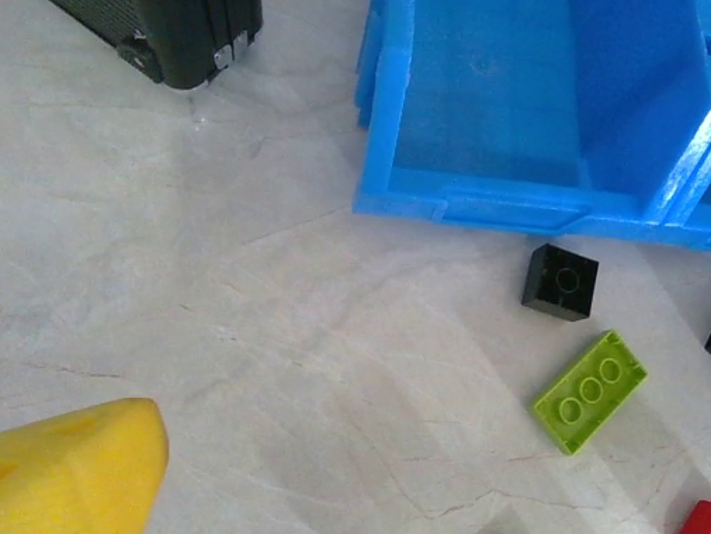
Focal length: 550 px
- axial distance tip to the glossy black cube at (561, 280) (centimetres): 18
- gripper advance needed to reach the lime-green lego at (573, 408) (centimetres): 15
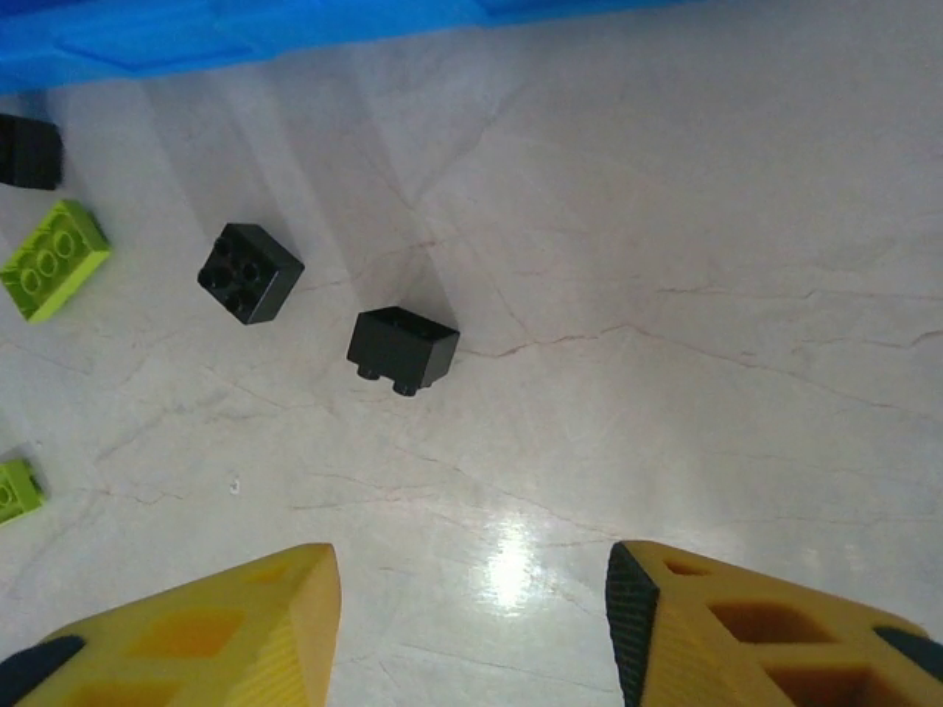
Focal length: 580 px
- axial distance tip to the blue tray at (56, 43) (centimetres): 17
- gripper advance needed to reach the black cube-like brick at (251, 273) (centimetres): 16
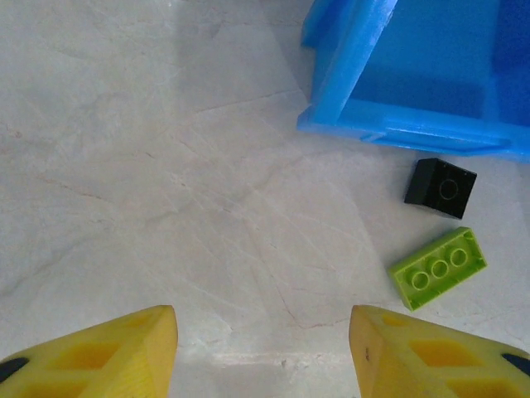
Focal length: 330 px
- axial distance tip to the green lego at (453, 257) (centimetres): 12
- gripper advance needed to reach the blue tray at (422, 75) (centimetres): 17
